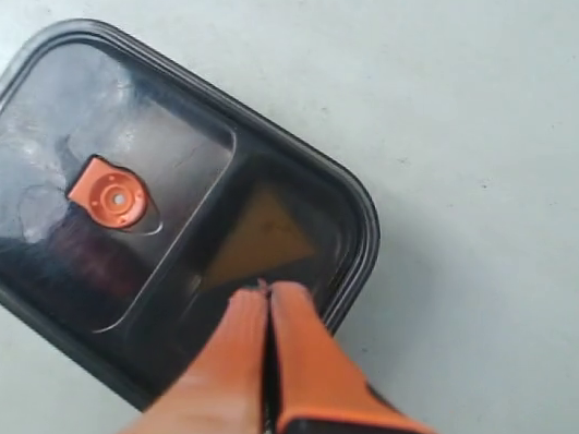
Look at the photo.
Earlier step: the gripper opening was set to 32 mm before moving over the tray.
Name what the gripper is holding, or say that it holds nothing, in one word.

Nothing

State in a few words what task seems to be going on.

Picking items from a black tray

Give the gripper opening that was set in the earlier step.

32 mm

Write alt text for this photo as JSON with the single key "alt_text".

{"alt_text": "An orange gripper over a black tray with a small orange part and a yellowish-brown triangle in it, on a pale surface."}

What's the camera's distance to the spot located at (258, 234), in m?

0.287

